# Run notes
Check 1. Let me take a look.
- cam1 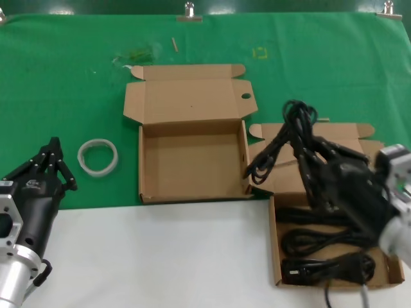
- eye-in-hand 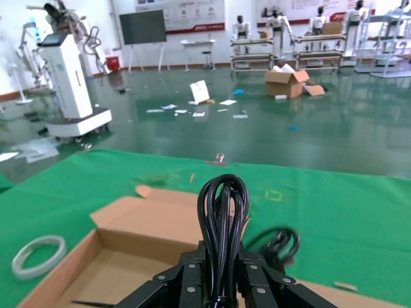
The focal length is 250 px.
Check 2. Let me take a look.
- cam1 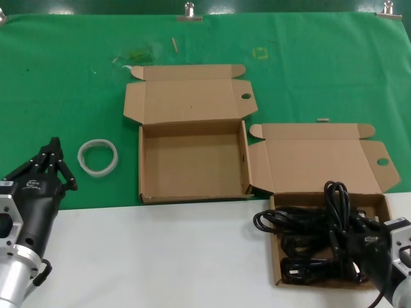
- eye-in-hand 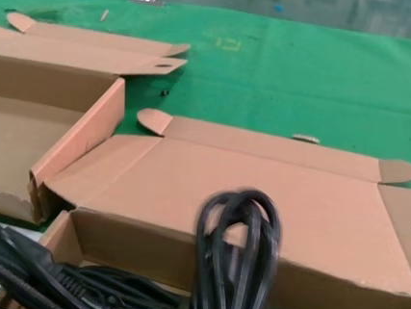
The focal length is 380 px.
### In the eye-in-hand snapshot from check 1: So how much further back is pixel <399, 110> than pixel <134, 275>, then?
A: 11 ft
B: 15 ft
A

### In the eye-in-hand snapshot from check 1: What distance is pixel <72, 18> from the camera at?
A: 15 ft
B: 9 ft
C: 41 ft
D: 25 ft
B

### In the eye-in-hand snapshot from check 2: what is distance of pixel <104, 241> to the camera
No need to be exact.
1 ft

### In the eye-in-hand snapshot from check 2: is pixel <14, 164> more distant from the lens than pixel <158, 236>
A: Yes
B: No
A

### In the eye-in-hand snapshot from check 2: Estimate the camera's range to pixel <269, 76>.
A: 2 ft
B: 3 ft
A

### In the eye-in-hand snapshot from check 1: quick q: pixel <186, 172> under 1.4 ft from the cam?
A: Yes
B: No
B

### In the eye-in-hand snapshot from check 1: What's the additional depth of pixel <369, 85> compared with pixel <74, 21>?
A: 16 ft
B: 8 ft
B

